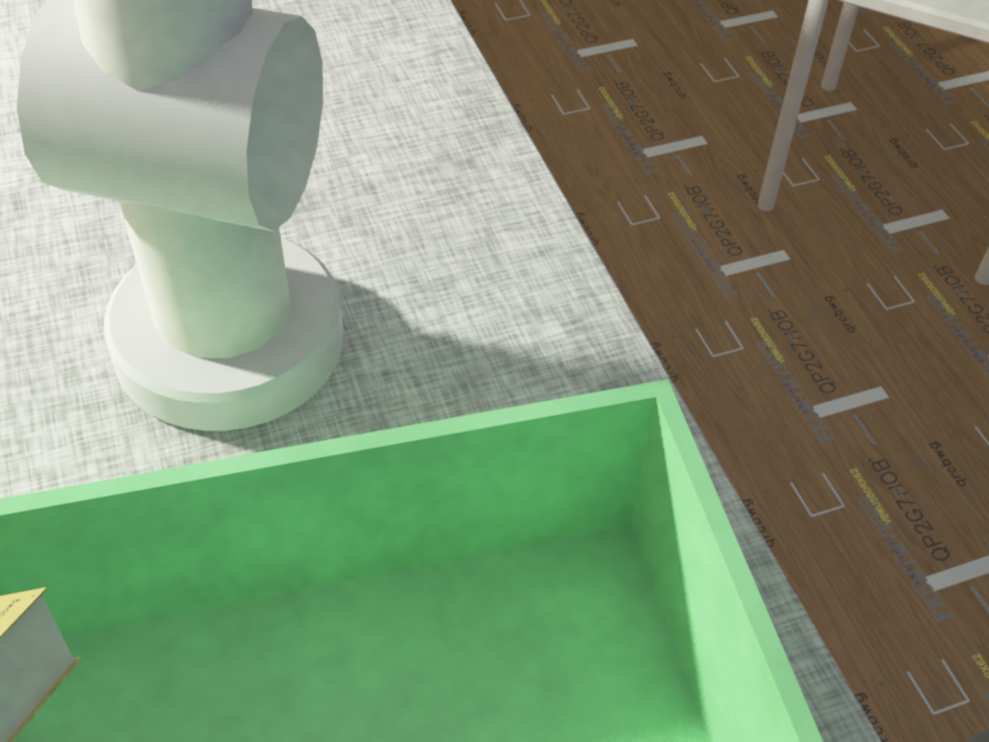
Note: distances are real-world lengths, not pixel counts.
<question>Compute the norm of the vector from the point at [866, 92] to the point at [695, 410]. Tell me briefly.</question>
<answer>My estimate is 881 millimeters.</answer>
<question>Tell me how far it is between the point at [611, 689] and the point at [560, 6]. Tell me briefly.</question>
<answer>The distance is about 2106 millimeters.</answer>
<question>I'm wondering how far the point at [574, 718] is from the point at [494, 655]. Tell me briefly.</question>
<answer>It comes to 54 millimeters.</answer>
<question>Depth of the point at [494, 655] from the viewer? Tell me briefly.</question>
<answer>It's 654 millimeters away.</answer>
